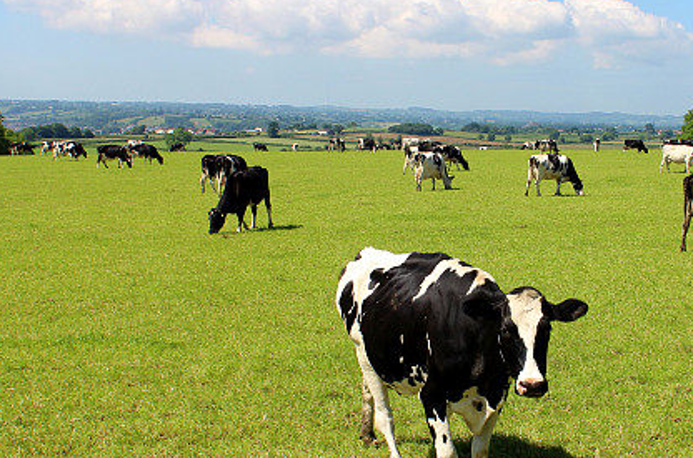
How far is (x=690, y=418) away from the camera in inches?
333

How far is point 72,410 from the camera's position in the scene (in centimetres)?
987

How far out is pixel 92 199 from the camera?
36.4 metres

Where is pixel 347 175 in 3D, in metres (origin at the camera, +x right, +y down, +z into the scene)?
(0.17, -3.19, 48.06)

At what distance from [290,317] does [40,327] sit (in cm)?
421

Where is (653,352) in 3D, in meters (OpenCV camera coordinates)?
(4.61, 1.85, 11.07)

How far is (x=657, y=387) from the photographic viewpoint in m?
9.59

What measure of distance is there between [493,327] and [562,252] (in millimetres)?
14007

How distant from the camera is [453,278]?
690 cm

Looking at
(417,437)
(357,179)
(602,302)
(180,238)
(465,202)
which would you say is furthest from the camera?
(357,179)

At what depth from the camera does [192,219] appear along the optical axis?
28.9m

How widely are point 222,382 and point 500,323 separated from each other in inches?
215

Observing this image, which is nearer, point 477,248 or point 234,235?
point 477,248

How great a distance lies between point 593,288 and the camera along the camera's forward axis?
1532 cm

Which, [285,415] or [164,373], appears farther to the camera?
[164,373]

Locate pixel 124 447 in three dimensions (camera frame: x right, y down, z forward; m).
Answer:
(-2.37, 2.37, 8.64)

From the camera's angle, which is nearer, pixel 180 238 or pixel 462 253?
pixel 462 253

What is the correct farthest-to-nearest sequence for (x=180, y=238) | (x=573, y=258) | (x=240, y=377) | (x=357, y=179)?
(x=357, y=179)
(x=180, y=238)
(x=573, y=258)
(x=240, y=377)

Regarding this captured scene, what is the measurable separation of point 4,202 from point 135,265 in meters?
18.5

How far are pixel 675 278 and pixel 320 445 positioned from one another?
1075cm

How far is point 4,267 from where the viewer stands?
2016 cm

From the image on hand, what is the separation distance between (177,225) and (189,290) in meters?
10.7

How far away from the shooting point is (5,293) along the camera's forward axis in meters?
17.0
